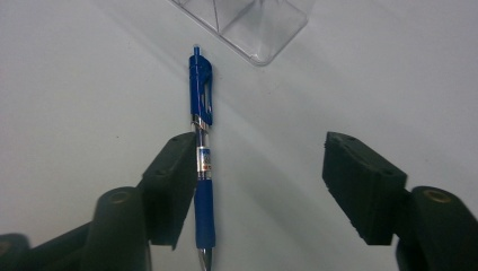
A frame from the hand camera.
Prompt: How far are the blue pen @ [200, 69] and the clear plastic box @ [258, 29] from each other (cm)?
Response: 5.8 cm

